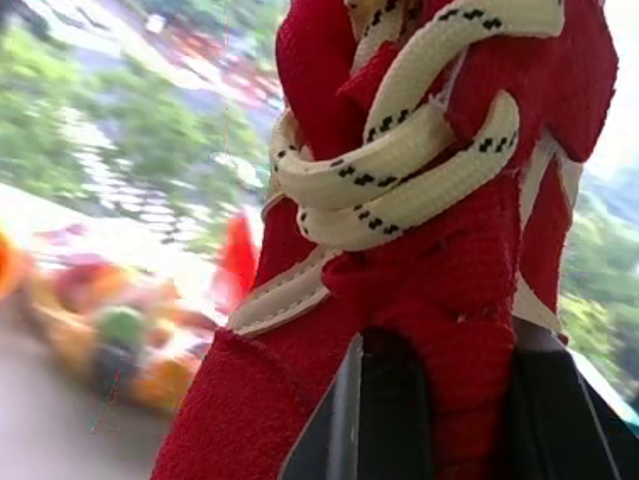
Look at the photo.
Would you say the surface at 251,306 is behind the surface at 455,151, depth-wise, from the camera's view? Yes.
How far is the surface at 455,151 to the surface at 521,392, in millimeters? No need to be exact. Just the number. 30
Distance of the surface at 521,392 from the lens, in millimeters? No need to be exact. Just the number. 67
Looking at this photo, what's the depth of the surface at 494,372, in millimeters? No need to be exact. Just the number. 71
